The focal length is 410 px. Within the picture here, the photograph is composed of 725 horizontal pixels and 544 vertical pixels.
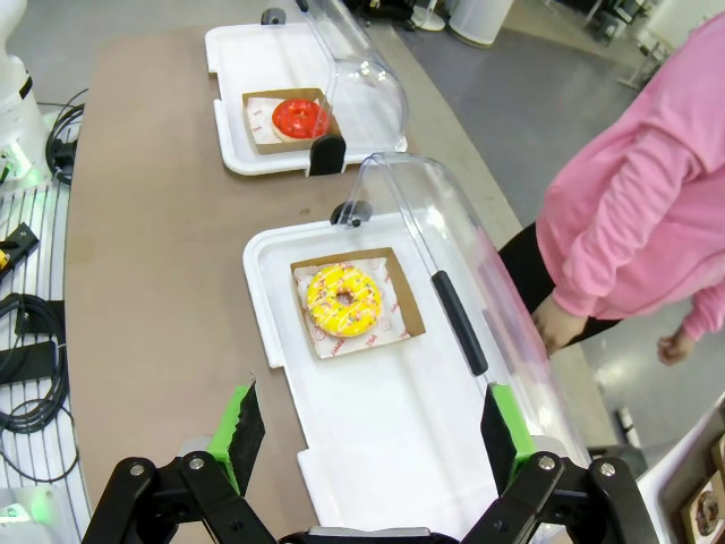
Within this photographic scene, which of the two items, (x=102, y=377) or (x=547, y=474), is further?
(x=102, y=377)

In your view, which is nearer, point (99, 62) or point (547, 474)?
point (547, 474)

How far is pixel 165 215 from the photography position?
1.736 feet

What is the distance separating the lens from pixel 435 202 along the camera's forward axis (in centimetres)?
40.7

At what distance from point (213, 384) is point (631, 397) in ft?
6.65

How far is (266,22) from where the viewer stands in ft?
2.51

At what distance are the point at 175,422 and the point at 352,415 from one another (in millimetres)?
207

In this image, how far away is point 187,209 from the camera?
1.781 ft

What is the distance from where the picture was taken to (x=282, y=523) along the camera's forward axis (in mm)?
391

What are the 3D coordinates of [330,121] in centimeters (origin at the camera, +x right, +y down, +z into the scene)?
(-5.6, -27.2, 65.9)

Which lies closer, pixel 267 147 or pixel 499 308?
pixel 499 308

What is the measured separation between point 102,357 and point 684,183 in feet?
2.51

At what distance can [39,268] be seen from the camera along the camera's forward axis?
58.1 cm

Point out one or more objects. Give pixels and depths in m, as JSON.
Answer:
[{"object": "person", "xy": [634, 228], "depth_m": 0.438}, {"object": "red-glazed donut", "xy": [298, 115], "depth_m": 0.633}, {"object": "yellow donut", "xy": [344, 298], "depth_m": 0.499}]

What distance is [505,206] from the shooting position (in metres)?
2.04

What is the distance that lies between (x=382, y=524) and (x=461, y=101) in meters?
2.54

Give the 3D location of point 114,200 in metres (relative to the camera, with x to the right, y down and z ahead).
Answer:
(-0.366, -0.121, 0.520)

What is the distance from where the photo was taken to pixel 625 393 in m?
1.70
